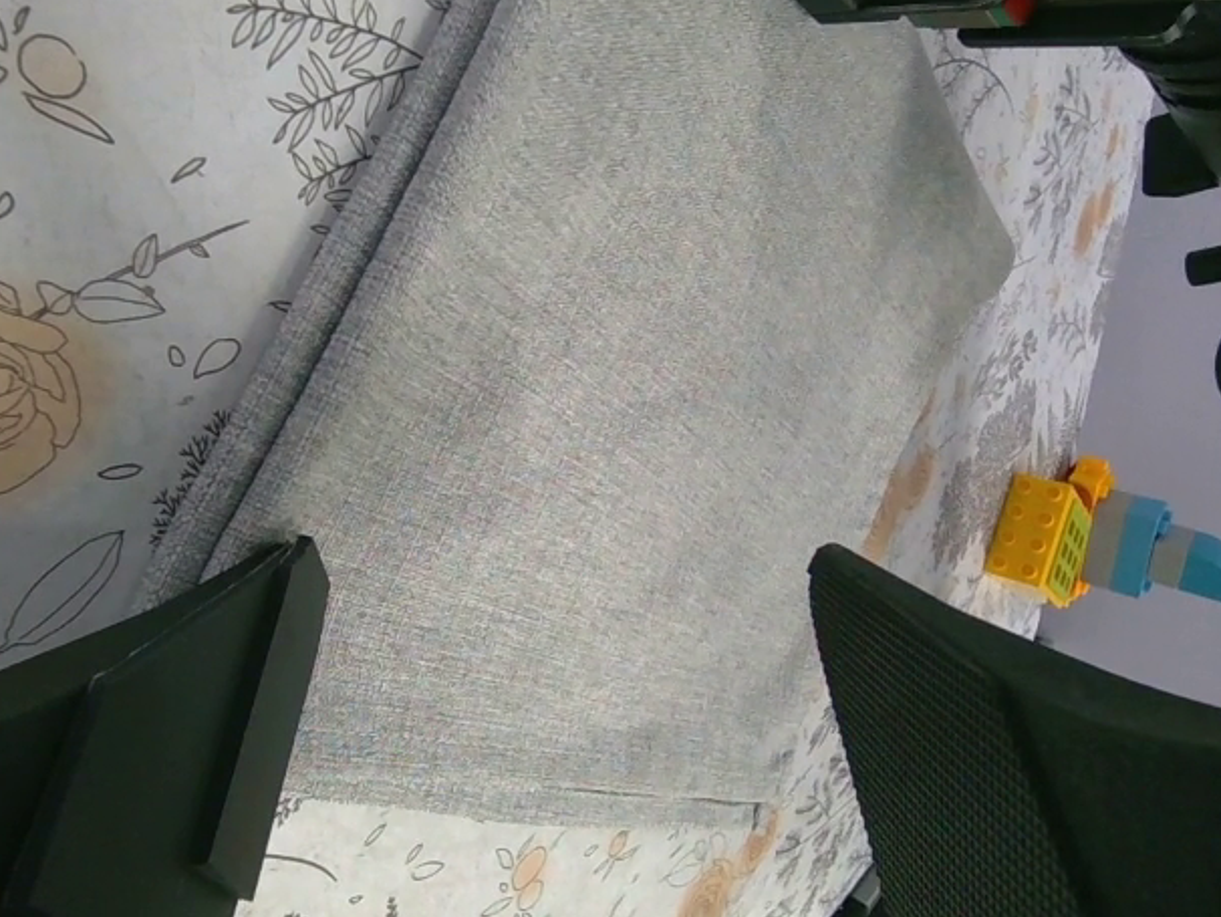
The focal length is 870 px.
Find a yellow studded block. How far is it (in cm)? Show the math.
Pixel: (1038, 551)
Endpoints: (1030, 584), (1062, 482)
Span in the image = sqrt((1062 - 1030)^2 + (584 - 482)^2) = 107 px
True span: about 6.3 cm
Depth = focal length * true span / span in the image = 870 * 6.3 / 107 = 51.2 cm
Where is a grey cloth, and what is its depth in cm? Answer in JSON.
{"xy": [688, 263], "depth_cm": 21.8}
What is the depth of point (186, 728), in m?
0.099
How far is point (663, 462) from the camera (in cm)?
23.3
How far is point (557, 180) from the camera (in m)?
0.177
